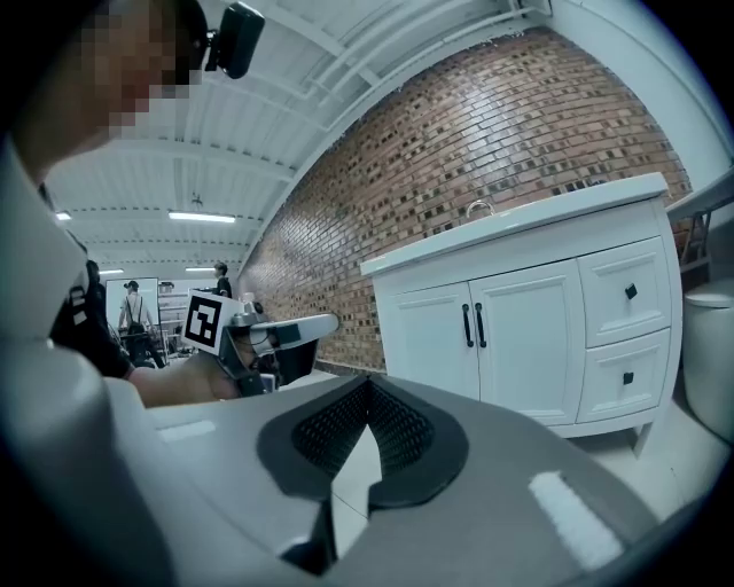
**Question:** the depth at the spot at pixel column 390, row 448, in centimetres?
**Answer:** 7.7 centimetres

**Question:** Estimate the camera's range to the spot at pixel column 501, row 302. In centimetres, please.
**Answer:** 38.1 centimetres

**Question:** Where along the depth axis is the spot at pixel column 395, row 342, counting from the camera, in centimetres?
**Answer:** 61.7 centimetres

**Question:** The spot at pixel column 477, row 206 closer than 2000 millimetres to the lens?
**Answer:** yes

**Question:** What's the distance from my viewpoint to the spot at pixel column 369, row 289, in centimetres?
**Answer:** 130.9 centimetres

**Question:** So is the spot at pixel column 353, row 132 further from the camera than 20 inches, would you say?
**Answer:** yes

